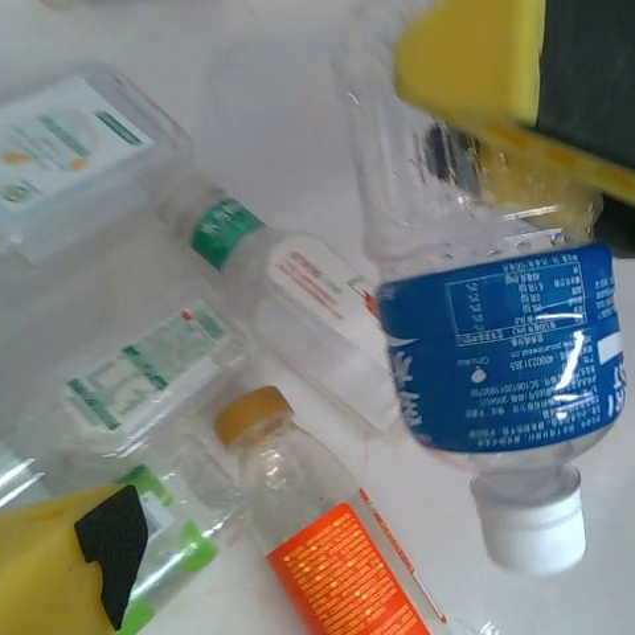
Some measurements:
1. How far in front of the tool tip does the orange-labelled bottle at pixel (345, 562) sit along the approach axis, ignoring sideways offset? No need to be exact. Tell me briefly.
Still 4 inches.
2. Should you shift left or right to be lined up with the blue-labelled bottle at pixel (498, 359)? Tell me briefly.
Looks like right.
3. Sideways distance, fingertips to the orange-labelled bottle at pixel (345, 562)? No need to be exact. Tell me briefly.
Looks like 1 inch to the left.
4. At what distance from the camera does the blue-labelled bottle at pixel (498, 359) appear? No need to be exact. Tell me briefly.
Roughly 5 inches from the viewpoint.
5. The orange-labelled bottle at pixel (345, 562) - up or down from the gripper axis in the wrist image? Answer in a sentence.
Camera frame says down.
